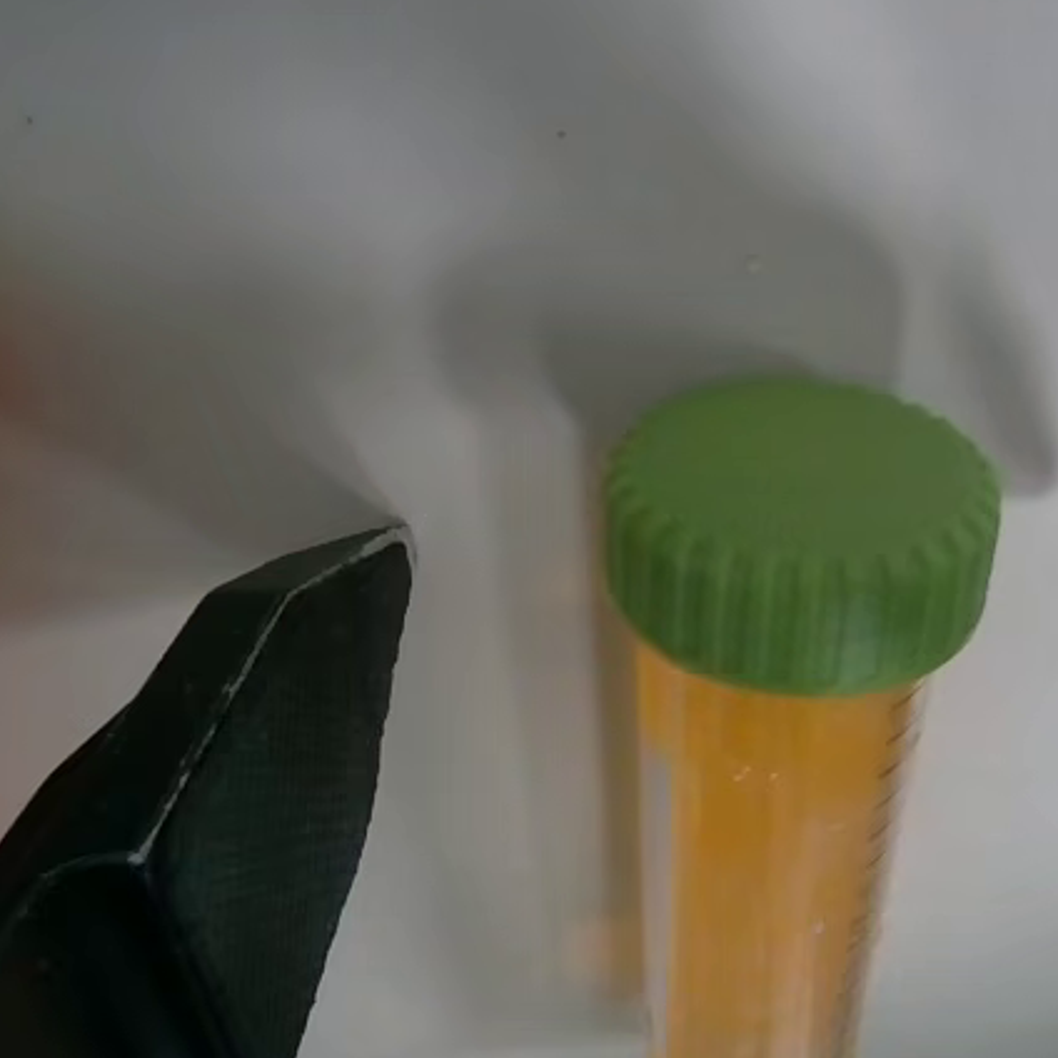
A gripper closing on the green cap near (x=802, y=525) needs an opening of about 3.2 centimeters.
Relative to the camera, the green cap near (x=802, y=525) sits at a depth of 7.9 centimeters.
